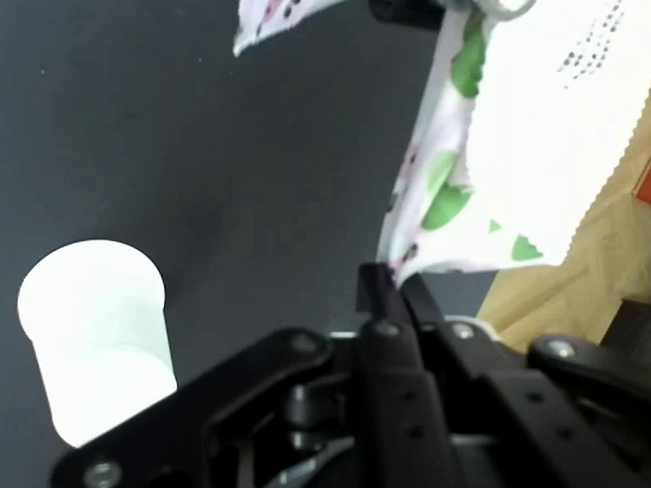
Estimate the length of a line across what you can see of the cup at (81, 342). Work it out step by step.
Real span ≈ 7.3 cm
Edges: (36, 358), (163, 316)
Span in pixels = √((163 − 36)² + (358 − 316)²) = 134 px
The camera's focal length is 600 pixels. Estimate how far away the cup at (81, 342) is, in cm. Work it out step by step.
Distance = focal length × real span / span in pixels = 600 × 7.3 / 134 = 32.7 cm
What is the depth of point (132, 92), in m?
0.349
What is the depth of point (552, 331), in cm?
173.3
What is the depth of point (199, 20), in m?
0.348
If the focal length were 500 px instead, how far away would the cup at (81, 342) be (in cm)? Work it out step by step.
Distance = focal length × real span / span in pixels = 500 × 7.3 / 134 = 27.2 cm
